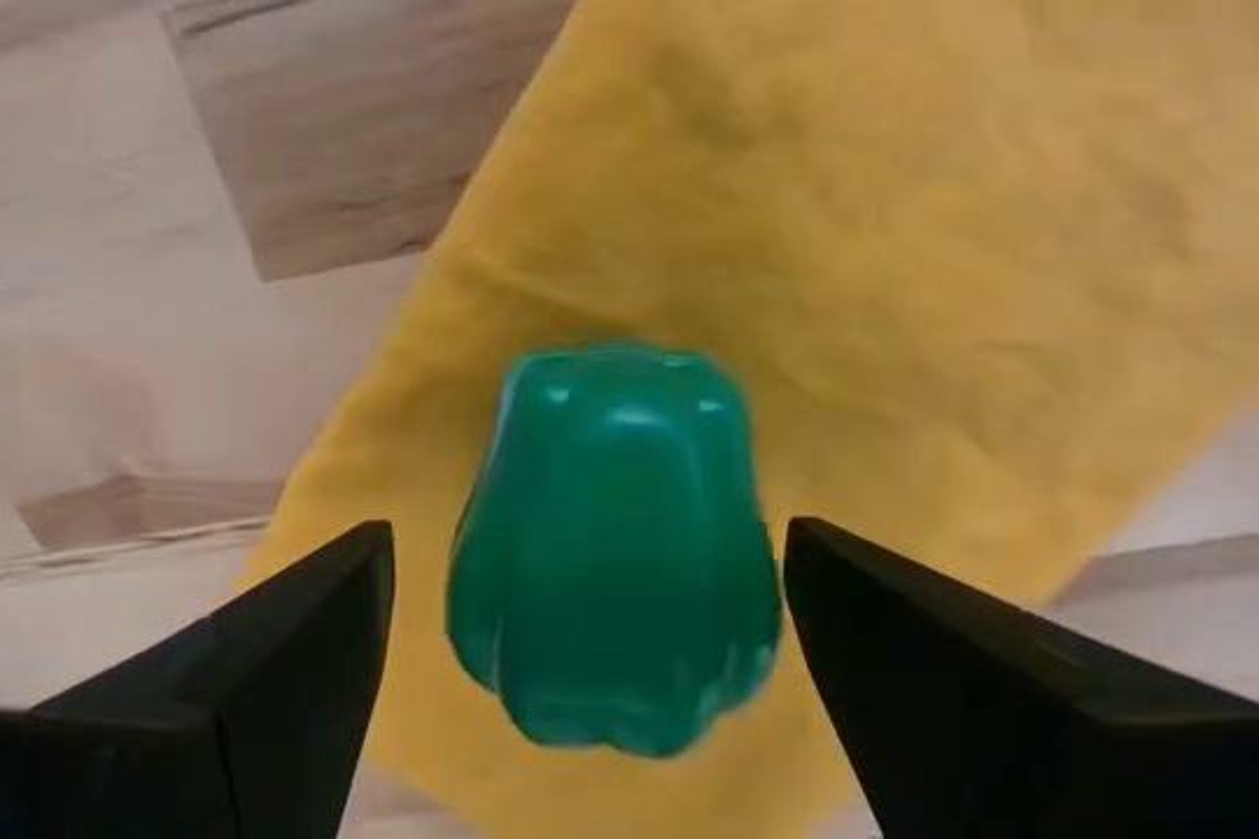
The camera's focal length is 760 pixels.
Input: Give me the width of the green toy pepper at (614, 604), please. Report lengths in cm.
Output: Roughly 4.2 centimeters.
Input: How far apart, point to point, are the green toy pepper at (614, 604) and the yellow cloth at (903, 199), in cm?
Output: Roughly 6.5 centimeters.
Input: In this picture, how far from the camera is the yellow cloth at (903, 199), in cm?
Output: Roughly 10.0 centimeters.
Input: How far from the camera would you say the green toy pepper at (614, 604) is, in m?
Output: Roughly 0.094 meters.
